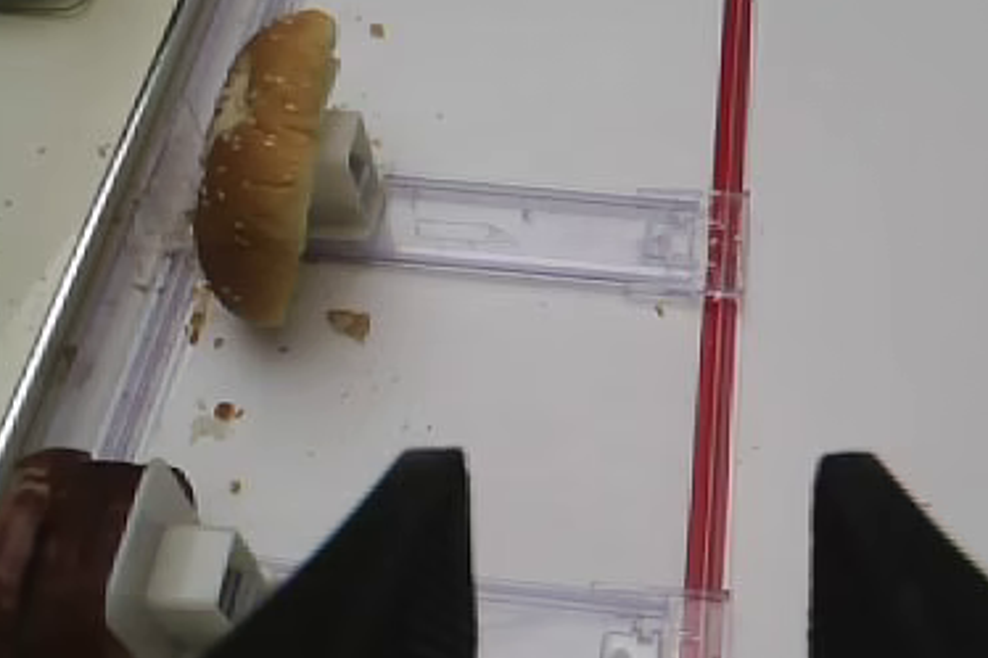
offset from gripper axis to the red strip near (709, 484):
Right: 0.8 inches, down: 5.3 inches.
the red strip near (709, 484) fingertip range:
9.7 inches.
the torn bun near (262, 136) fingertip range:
9.4 inches.
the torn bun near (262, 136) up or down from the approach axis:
Down.
